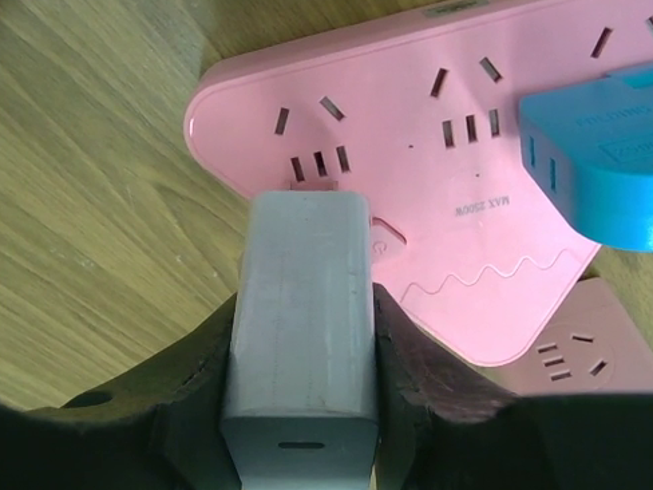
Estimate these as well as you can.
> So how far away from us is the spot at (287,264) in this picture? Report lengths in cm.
approx. 11.6 cm
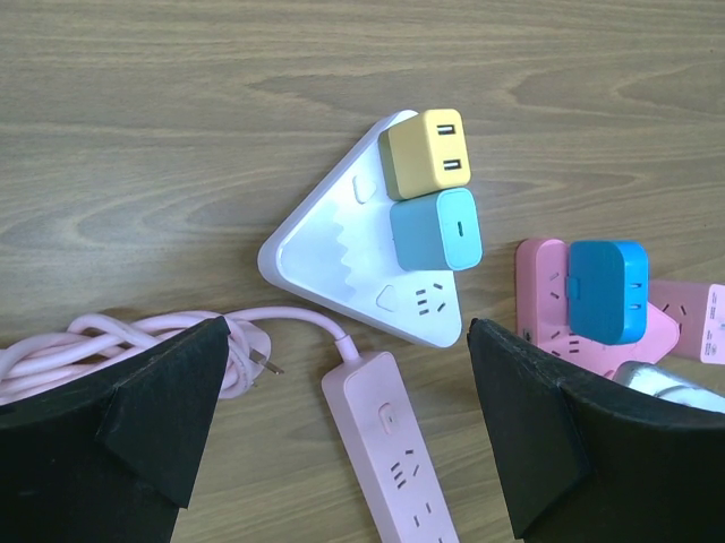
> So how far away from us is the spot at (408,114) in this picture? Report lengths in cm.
approx. 26.4 cm
